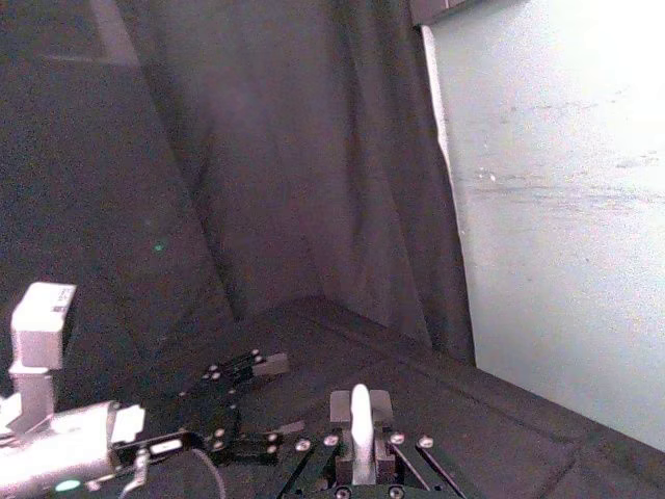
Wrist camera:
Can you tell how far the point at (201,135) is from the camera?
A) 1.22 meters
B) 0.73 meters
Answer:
B) 0.73 meters
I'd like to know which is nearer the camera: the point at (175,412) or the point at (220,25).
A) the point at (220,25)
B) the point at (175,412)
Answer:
B) the point at (175,412)
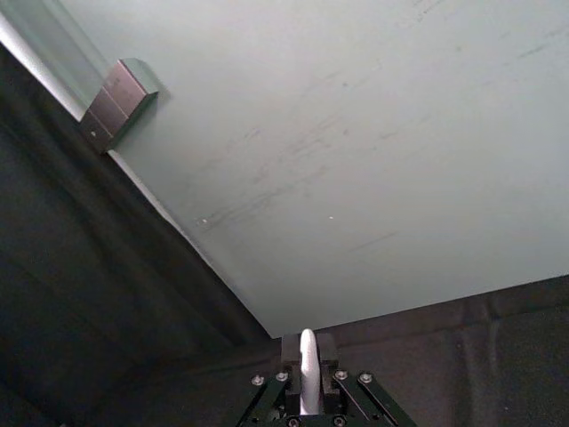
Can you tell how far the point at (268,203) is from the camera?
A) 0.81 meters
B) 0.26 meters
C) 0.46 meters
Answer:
A) 0.81 meters
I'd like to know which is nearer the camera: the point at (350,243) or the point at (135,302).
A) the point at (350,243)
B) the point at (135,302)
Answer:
A) the point at (350,243)
